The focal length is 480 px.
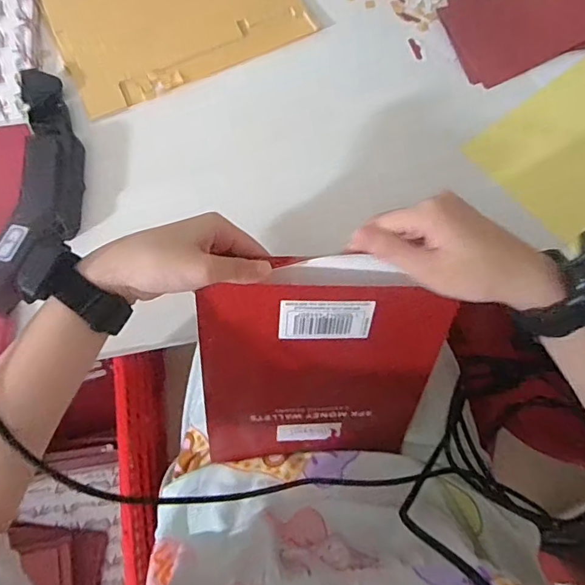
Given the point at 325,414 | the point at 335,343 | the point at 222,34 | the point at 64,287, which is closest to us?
the point at 64,287

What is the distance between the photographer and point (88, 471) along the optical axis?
2.379 ft

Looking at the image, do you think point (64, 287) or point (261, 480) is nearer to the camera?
point (64, 287)

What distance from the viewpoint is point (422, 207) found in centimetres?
30.9

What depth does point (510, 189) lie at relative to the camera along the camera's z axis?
45.8cm

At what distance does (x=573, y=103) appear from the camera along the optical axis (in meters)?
0.47

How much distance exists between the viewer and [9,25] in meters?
0.49

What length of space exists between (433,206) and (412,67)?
0.861ft

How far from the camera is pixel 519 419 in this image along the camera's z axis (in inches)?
25.66

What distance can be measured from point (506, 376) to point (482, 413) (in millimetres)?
70

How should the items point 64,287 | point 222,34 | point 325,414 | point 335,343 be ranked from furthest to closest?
point 222,34 → point 325,414 → point 335,343 → point 64,287

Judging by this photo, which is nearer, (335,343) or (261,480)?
(335,343)

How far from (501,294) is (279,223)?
0.22 meters

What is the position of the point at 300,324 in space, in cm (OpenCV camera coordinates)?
(0.6, 2.4, 36.7)

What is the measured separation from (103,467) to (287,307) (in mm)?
537

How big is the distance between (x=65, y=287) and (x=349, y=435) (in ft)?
1.00

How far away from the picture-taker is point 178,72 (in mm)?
488

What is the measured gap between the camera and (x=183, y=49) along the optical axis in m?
0.50

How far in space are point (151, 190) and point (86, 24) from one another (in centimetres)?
21.9

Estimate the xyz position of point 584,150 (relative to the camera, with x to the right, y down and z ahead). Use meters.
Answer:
(0.274, -0.134, 0.462)

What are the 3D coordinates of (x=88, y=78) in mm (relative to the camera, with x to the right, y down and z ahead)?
(-212, -222, 483)

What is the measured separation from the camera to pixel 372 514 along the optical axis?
1.385 ft
